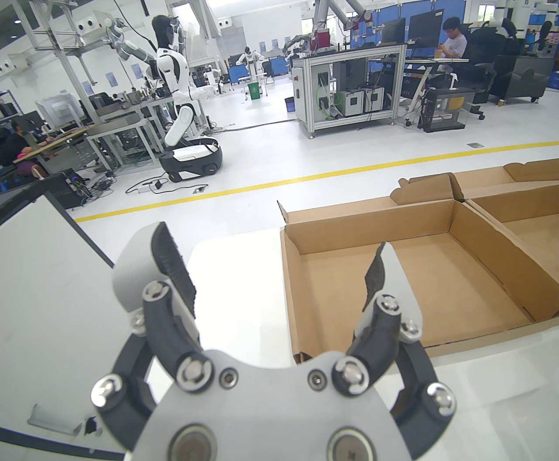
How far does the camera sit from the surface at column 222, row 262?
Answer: 0.439 meters
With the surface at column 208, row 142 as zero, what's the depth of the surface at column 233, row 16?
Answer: 2.170 meters
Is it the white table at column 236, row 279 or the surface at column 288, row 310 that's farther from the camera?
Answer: The white table at column 236, row 279
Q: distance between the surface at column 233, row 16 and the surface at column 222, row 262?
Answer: 6.854 meters
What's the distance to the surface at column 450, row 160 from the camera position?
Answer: 1.855 meters
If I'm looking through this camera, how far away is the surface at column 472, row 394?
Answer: 0.204 meters
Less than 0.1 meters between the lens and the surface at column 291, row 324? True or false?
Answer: False
